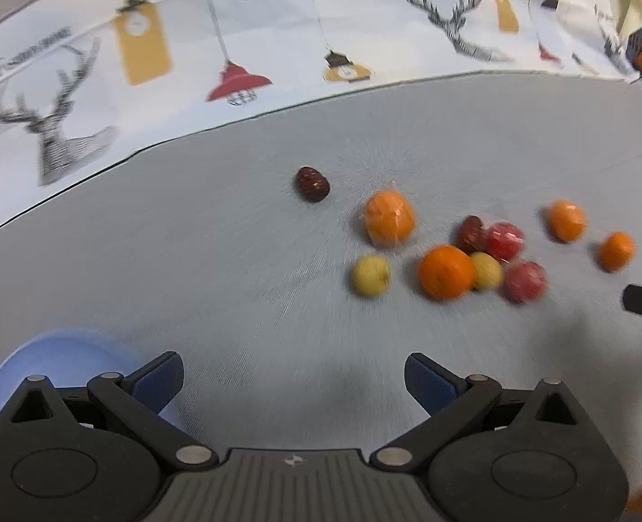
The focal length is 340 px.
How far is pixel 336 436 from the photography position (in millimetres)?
171

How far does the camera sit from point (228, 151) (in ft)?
1.003

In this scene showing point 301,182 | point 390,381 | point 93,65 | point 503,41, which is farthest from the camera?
point 503,41

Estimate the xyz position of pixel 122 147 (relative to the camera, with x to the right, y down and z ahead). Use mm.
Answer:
(-219, -130, 320)

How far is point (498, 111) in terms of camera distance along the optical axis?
0.346 meters

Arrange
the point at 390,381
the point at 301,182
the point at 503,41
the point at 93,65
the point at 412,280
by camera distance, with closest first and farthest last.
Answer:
the point at 390,381
the point at 412,280
the point at 301,182
the point at 93,65
the point at 503,41

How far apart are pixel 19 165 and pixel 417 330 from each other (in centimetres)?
49.3

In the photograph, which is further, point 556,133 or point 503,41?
point 503,41

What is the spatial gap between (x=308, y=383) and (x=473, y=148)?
0.882 ft

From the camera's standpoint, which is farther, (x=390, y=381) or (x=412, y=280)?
(x=412, y=280)

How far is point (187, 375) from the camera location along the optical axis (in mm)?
192

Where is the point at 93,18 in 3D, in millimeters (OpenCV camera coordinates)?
(-279, -316, 277)

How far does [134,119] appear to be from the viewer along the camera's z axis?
33.8 centimetres

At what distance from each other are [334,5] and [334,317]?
42.0 cm

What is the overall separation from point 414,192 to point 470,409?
220 millimetres

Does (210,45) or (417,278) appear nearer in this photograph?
(417,278)

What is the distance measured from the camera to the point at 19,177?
300mm

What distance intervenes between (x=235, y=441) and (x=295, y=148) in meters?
0.248

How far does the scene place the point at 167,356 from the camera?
4.69 inches

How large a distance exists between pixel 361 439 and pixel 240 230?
0.170 meters

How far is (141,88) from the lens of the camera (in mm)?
341

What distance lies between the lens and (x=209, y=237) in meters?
0.250

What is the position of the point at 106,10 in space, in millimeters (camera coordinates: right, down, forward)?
(-263, -323, 279)
